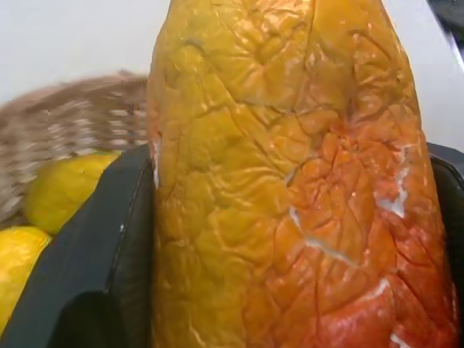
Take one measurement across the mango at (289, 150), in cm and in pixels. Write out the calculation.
True span: about 4.7 cm
Opposite edges: (151, 153), (427, 149)
Span in the image = sqrt((427 - 151)^2 + (153 - 149)^2) = 276 px
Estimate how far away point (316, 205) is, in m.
0.07
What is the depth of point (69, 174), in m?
0.25
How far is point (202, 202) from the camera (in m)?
0.07
